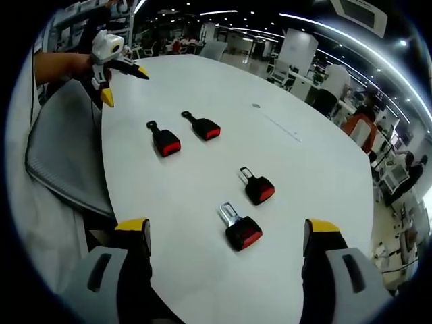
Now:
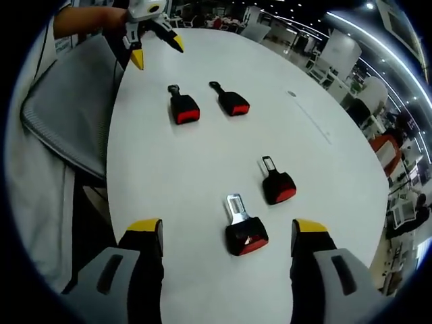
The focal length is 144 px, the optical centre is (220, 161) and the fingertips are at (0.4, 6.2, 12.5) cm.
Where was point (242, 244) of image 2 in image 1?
[242, 241]
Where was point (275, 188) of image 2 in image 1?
[257, 191]
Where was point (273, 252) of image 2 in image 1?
[269, 241]
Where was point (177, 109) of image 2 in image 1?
[160, 143]
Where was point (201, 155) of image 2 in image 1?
[190, 178]
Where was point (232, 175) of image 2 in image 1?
[218, 189]
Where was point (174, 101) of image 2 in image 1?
[156, 137]
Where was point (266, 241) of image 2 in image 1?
[261, 233]
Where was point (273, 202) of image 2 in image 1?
[257, 203]
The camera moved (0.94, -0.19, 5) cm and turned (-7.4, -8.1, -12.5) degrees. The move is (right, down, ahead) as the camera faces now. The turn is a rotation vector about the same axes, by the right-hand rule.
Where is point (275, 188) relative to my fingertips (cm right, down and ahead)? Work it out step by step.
Match in image 1: (257, 191)
Lens distortion: small
Corrected for the turn = (257, 191) rotated by (7.4, 8.1, 12.5) degrees = (273, 183)
Parallax in y = 183 - 188 = -5 px, too small to triangulate
Estimated depth ≈ 21.4 cm
Right of the camera ≈ 8.7 cm
Down from the camera ≈ 4.3 cm
Offset = (right, down, depth) - fingertips = (8.7, 4.3, 21.4) - (0.4, 6.2, 12.5) = (8.3, -1.9, 8.9) cm
Is that point where the fingertips would close? no
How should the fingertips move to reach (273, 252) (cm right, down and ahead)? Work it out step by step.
Match in image 1: (269, 241)
Lens distortion: too large to triangulate
Estimated depth ≈ 18.0 cm
Right of the camera ≈ 8.1 cm
Down from the camera ≈ 14.0 cm
Offset = (right, down, depth) - fingertips = (8.1, 14.0, 18.0) - (0.4, 6.2, 12.5) = (7.7, 7.8, 5.5) cm
Is that point where the fingertips would close? no
